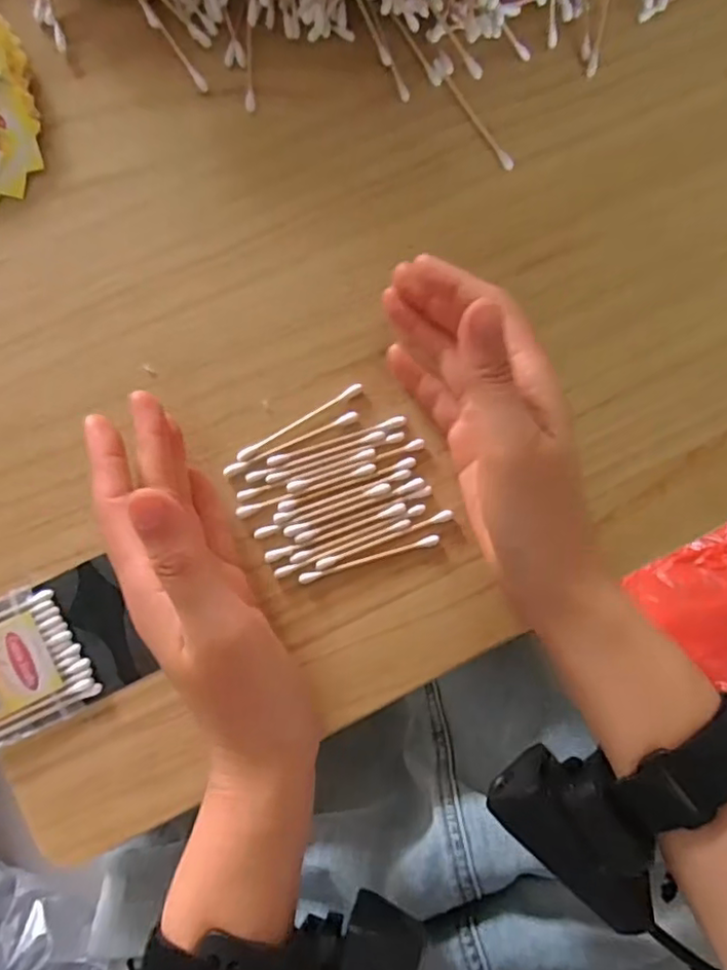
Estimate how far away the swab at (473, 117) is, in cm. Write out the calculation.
Opposite edges: (445, 74), (511, 170)
True span ≈ 6.2 cm
Span in the image = √((511 − 445)² + (170 − 74)²) = 116 px
Focal length ≈ 630 px
Distance from the camera = focal length × true span / span in the image = 630 × 6.2 / 116 = 33.7 cm
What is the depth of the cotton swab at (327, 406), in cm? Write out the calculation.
Opposite edges: (236, 460), (362, 386)
True span ≈ 7.3 cm
Span in the image = √((362 − 236)² + (460 − 386)²) = 146 px
Distance from the camera = focal length × true span / span in the image = 630 × 7.3 / 146 = 31.5 cm
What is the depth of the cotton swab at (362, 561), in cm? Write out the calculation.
Opposite edges: (297, 580), (440, 539)
True span ≈ 7.3 cm
Span in the image = √((440 − 297)² + (580 − 539)²) = 149 px
Distance from the camera = focal length × true span / span in the image = 630 × 7.3 / 149 = 30.9 cm
